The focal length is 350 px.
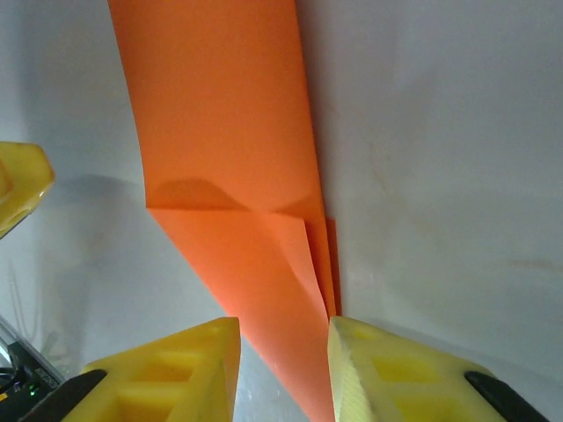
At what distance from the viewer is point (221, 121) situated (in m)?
0.13

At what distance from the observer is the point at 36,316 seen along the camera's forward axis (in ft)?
1.11

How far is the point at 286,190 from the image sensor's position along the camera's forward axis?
11.6 cm

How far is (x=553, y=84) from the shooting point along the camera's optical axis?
71 millimetres

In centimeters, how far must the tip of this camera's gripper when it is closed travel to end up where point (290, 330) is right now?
3.9

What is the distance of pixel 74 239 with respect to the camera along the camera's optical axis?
0.24 meters

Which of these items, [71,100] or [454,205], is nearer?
[454,205]

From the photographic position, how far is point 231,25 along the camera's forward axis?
0.11 m

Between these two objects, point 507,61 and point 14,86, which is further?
point 14,86

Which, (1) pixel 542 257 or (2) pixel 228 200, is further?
(2) pixel 228 200

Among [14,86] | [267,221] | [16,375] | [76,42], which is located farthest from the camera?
[16,375]

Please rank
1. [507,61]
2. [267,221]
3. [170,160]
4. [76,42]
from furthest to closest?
[76,42], [170,160], [267,221], [507,61]

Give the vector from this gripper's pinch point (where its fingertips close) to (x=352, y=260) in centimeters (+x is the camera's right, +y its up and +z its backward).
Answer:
(2.2, 1.8, -1.6)

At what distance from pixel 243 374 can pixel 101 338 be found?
0.484 ft

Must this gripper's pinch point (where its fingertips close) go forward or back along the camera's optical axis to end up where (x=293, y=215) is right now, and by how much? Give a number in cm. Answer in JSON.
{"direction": "forward", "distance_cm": 2.3}

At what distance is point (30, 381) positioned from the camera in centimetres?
36.1

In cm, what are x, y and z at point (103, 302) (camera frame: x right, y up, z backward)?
(-12.0, -6.2, -23.3)

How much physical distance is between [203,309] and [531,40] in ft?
0.50

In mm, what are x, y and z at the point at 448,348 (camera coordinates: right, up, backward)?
(48, -39, -98)

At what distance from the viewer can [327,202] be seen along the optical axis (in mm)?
110

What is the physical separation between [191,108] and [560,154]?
11.6cm

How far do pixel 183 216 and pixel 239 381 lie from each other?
0.269ft

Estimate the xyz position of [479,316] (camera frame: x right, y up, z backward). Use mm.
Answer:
(53, -28, -91)

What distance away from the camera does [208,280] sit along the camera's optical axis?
155 millimetres

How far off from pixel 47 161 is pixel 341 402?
13.5 centimetres

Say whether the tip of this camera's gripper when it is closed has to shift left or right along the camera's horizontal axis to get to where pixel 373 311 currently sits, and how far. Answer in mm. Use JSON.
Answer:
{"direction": "right", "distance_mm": 28}
